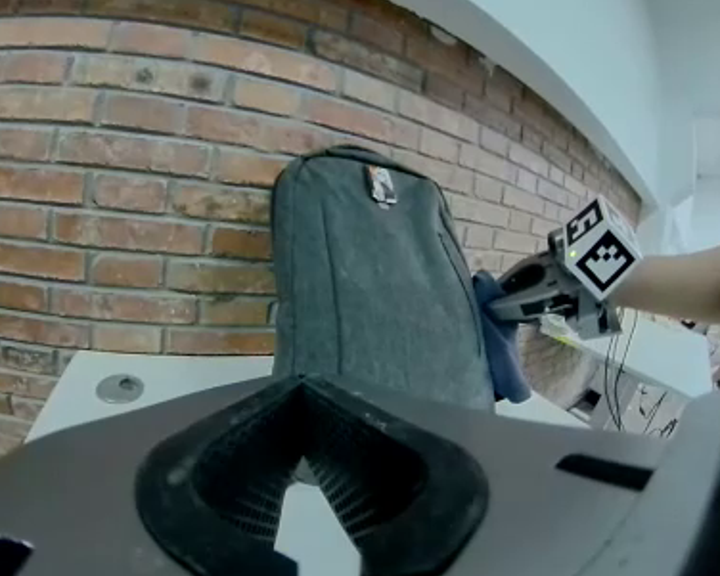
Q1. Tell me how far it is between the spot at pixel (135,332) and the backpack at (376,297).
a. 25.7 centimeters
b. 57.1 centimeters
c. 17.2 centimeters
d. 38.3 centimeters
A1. d

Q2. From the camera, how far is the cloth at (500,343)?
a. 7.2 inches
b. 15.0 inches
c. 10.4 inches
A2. b

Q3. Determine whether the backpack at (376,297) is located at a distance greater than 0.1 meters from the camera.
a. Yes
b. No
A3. a

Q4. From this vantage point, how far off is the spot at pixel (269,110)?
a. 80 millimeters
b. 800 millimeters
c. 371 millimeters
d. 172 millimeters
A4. c

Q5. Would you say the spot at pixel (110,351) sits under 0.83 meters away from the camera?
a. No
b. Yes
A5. b

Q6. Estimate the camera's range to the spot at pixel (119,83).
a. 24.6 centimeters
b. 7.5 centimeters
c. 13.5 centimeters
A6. a

